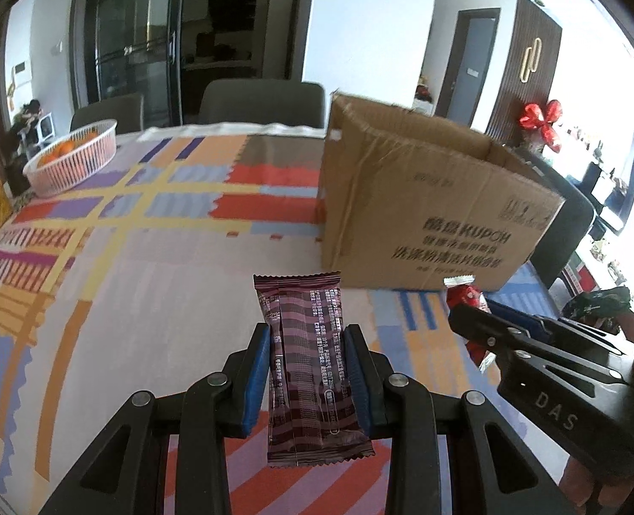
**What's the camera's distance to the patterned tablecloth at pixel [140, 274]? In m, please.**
0.228 m

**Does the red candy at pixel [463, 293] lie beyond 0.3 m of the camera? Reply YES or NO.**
NO

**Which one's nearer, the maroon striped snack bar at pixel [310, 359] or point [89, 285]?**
The maroon striped snack bar at pixel [310, 359]

